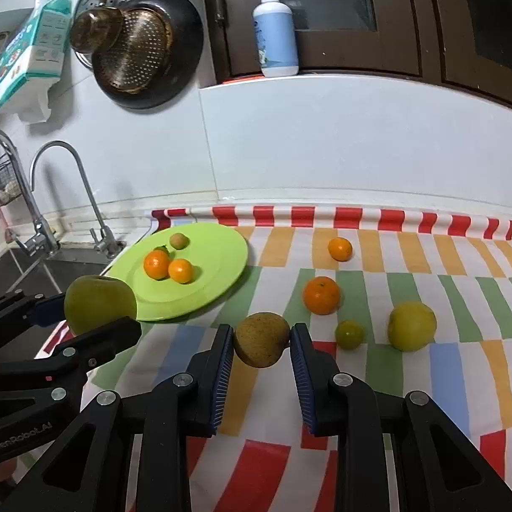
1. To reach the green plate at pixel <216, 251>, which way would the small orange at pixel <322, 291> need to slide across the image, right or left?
left
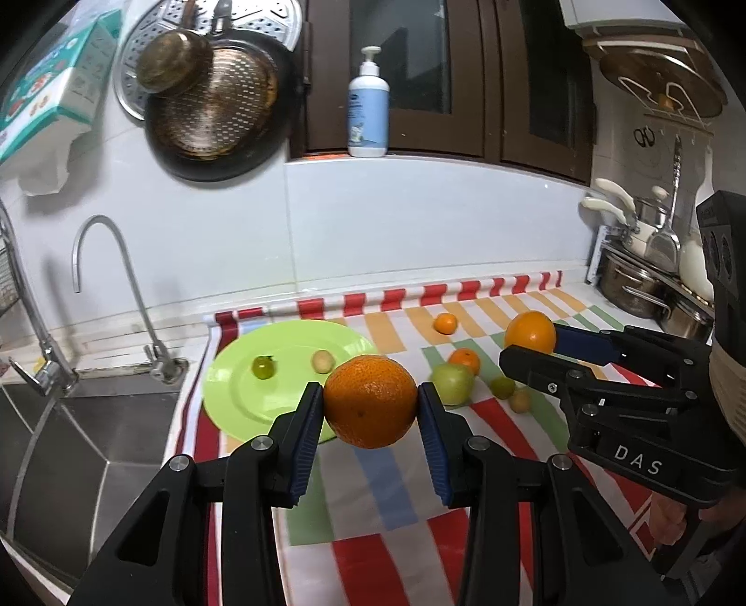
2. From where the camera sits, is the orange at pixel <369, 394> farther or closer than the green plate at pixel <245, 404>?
closer
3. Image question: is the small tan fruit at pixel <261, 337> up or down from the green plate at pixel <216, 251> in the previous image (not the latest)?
down
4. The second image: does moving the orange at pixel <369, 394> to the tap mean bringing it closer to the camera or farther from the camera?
farther
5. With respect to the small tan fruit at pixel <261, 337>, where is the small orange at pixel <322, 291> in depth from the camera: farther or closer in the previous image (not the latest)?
farther
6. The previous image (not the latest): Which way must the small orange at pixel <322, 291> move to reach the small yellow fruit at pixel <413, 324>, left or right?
right
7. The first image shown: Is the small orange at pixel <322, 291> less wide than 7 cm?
yes
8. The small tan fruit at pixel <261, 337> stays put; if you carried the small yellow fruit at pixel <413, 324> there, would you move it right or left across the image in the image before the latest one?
left
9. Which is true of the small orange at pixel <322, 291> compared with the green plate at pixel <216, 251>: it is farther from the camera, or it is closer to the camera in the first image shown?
closer
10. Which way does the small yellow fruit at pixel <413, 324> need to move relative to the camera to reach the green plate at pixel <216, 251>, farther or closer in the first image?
farther
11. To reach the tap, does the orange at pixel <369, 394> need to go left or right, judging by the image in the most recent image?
left
